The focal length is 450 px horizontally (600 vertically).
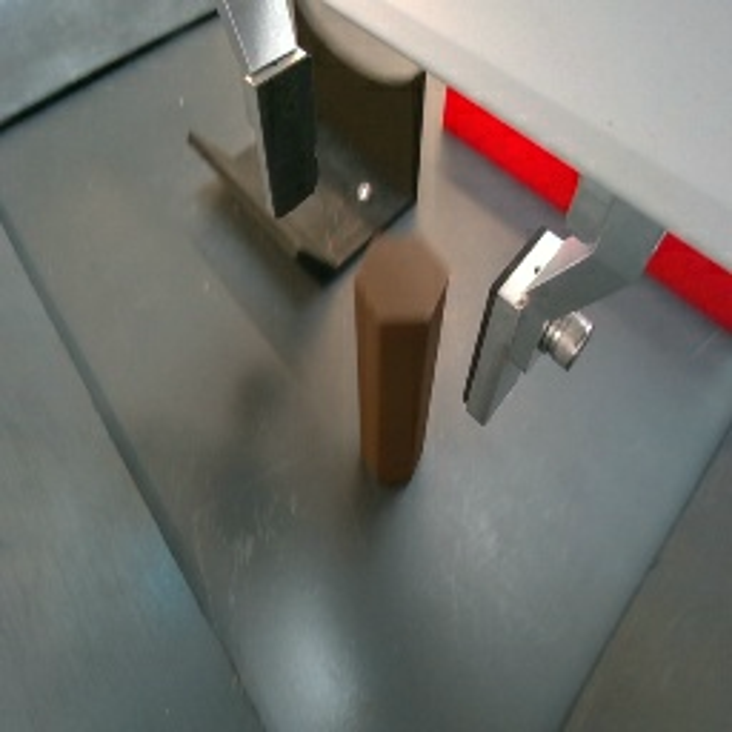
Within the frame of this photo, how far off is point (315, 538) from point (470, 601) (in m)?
0.075

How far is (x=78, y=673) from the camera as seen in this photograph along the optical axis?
0.152 meters

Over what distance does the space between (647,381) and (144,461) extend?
0.278 m

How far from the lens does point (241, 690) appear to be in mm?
180

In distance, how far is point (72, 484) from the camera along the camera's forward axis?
0.654ft

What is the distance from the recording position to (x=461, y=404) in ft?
0.803

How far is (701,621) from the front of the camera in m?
0.170

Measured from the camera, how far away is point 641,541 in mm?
210

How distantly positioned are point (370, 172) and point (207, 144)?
0.370 ft

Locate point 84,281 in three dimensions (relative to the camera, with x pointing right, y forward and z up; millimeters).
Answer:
(-182, 295, 42)

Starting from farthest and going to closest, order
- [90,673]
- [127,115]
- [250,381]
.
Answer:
[127,115]
[250,381]
[90,673]

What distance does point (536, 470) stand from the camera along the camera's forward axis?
22.7 centimetres

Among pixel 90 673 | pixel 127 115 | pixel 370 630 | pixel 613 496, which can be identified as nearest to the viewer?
pixel 90 673

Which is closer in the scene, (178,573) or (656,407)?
(178,573)

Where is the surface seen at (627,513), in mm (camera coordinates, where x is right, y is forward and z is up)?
(132, 216, -54)

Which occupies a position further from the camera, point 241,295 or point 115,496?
point 241,295

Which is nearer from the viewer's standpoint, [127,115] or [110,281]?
[110,281]

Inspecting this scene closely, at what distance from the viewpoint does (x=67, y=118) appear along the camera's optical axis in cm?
37.7

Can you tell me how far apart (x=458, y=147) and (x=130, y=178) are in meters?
0.253

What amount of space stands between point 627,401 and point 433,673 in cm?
15.2

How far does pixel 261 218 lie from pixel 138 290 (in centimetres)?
9.5

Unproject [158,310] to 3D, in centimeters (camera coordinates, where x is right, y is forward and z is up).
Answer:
(-12.6, 28.2, 2.6)

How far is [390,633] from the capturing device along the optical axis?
0.197 m
